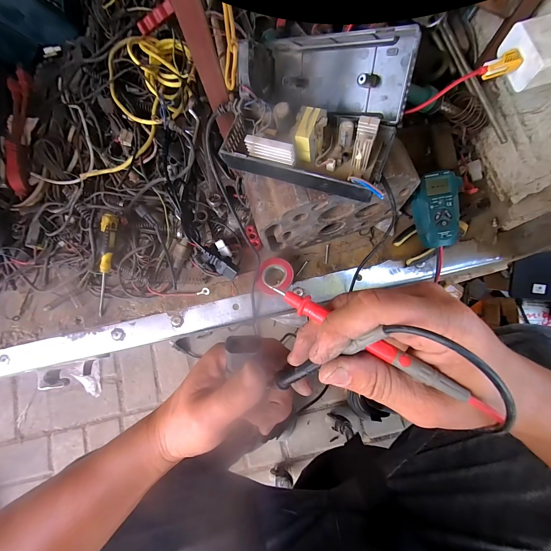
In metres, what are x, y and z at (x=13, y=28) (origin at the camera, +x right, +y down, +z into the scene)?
(-0.455, -0.428, 0.464)

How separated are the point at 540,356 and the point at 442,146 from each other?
0.32 metres

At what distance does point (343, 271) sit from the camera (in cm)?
42.8

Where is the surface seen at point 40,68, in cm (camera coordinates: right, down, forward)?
(-44.1, -38.7, 50.0)

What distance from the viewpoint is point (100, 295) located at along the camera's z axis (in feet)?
1.47

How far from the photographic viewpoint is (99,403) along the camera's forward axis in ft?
2.37

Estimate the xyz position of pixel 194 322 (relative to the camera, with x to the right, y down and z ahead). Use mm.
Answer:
(-133, 78, 437)

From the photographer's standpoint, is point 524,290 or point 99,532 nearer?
point 99,532

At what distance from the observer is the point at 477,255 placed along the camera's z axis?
0.43 m

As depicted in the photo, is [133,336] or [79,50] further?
[79,50]

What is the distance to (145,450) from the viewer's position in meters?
0.20

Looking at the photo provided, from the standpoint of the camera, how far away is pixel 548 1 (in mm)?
288

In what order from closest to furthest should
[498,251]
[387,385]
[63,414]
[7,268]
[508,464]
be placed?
[387,385], [508,464], [498,251], [7,268], [63,414]

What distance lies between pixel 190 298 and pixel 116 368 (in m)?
0.48

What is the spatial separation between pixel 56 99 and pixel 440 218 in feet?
2.23

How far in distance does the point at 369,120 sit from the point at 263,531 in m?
0.44

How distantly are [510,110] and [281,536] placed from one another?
602 millimetres

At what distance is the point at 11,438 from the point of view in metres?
0.72

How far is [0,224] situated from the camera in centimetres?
47.1

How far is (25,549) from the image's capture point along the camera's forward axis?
0.18 metres

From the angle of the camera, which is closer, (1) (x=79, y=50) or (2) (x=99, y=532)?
(2) (x=99, y=532)

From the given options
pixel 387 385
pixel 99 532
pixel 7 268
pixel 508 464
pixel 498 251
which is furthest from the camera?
pixel 7 268

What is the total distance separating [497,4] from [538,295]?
1.512 feet
